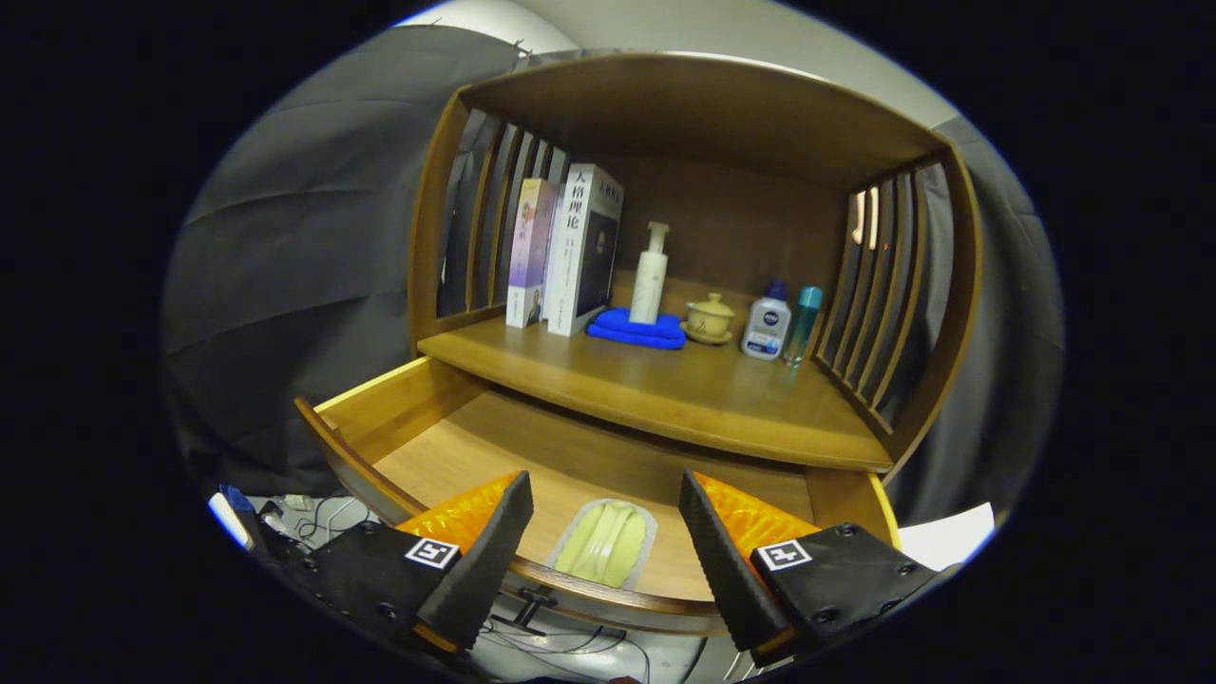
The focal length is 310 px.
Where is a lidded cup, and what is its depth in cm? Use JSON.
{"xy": [710, 318], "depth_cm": 44.0}
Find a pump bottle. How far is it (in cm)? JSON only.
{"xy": [650, 275], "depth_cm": 44.4}
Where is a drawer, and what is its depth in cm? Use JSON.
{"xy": [457, 446], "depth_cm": 30.8}
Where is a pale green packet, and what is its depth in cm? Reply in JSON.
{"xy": [605, 541], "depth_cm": 21.0}
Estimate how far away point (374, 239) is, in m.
0.62
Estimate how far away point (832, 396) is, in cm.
32.5
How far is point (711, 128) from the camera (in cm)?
30.2
